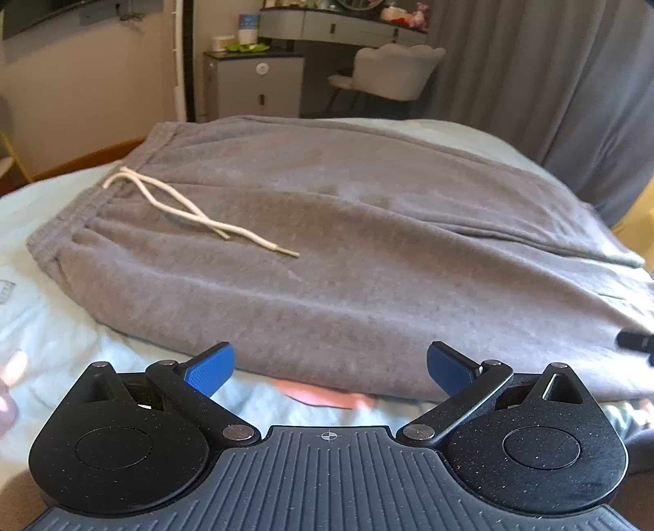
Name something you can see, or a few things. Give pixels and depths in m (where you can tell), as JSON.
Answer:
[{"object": "white drawstring", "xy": [184, 204], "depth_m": 0.285}, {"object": "grey cabinet", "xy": [254, 86], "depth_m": 1.165}, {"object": "white chair", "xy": [388, 74], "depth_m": 1.197}, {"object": "pale green bed sheet", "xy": [49, 319]}]

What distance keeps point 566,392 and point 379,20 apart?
178.5 centimetres

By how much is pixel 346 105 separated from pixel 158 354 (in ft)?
5.819

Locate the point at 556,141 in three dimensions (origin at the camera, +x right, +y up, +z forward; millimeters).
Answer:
(1048, 604, 1010)

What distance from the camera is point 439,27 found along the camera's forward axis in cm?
127.3

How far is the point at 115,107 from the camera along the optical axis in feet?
4.019

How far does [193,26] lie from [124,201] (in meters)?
1.276

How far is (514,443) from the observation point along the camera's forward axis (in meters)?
0.052

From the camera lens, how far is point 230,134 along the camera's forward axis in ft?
1.345

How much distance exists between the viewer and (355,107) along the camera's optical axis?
1633 mm

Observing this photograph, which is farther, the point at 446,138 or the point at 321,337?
the point at 446,138

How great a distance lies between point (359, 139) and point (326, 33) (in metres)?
1.139

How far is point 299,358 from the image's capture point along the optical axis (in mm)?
204

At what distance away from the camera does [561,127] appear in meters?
0.960

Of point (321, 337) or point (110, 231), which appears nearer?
point (321, 337)

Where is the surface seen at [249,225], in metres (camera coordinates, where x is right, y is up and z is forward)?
(-0.073, 0.047, 0.285)

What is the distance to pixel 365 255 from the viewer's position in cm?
27.3

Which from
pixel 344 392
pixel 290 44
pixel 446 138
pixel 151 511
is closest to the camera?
pixel 151 511
